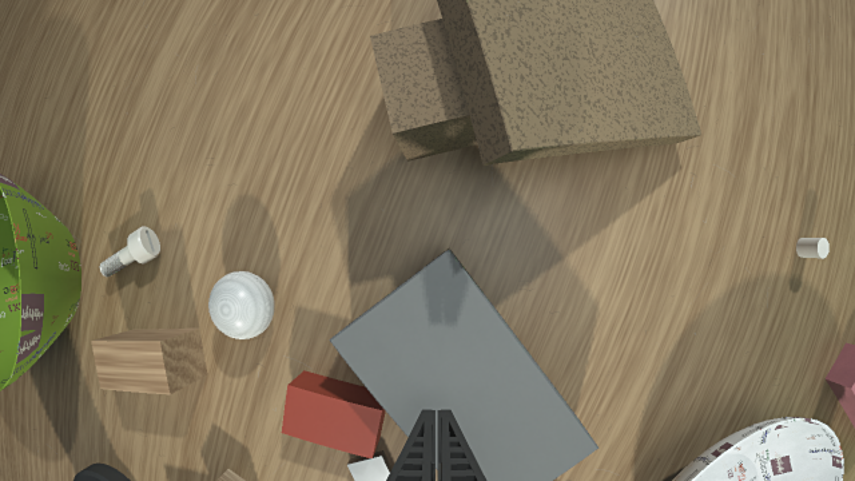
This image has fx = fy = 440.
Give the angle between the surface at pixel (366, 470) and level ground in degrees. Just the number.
0
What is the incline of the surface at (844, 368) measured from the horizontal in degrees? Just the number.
90
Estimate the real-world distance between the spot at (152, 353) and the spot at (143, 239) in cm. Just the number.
7.6
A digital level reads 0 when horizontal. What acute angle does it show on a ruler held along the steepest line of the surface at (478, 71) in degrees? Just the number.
61
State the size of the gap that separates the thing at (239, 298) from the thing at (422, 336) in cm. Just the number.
4.3
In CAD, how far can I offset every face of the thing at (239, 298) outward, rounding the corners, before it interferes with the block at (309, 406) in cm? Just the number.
3.3
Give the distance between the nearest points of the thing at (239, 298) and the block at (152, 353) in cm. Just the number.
2.9
